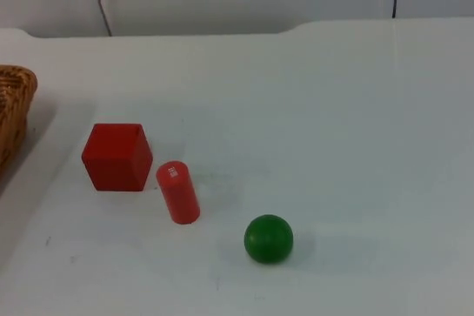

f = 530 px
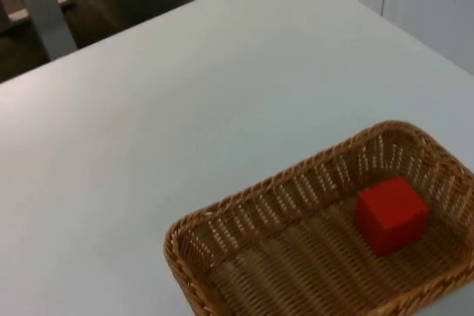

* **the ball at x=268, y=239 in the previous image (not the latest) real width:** 43 millimetres
